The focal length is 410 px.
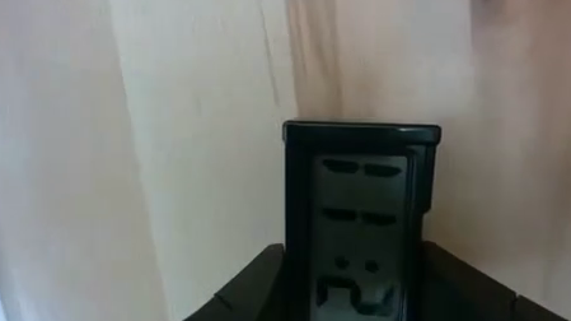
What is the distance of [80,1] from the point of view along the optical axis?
0.104 m

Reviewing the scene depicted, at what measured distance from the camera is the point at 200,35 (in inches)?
3.98

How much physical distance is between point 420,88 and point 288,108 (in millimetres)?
32

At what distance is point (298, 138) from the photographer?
87 mm

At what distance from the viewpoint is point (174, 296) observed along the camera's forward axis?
0.112m

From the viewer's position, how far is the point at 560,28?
91 mm

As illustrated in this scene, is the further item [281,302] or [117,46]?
[117,46]

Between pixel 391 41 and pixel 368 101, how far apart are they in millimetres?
15

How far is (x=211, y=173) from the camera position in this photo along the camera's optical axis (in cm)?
10.5

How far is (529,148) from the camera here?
0.095 meters

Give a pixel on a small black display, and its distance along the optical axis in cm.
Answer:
(361, 241), 8.8 cm

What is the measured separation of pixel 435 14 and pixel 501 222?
53 millimetres

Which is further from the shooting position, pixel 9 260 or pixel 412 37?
pixel 9 260

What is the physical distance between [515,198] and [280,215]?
0.059 meters

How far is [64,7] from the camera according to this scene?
4.12 inches

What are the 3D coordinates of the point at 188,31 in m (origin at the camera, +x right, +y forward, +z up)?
(-0.023, 0.101, 0.030)

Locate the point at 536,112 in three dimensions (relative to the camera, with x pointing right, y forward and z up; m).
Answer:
(0.060, 0.094, 0.011)

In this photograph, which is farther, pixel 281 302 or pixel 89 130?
pixel 89 130
